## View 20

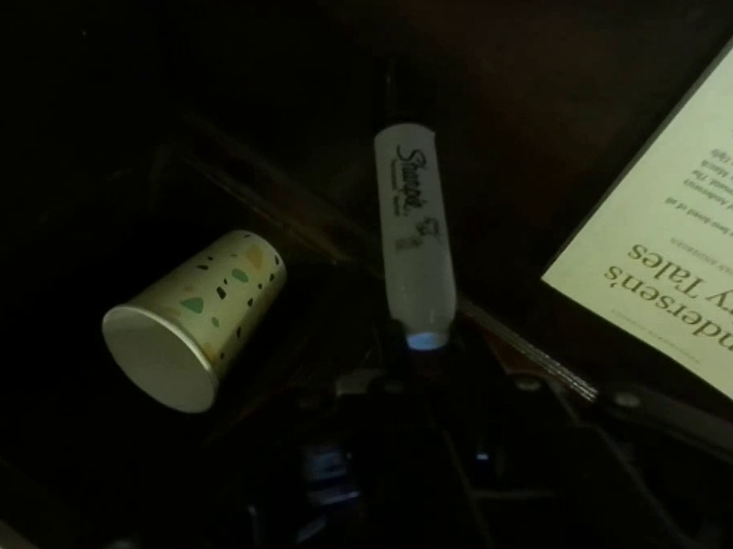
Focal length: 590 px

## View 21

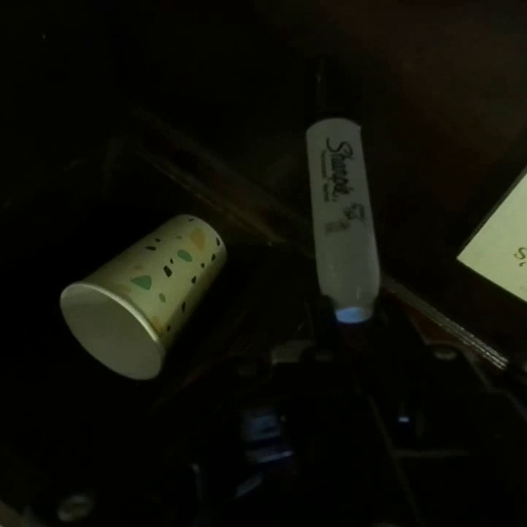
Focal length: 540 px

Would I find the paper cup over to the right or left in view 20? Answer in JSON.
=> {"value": "left"}
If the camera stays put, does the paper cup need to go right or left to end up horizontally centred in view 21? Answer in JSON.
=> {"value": "right"}
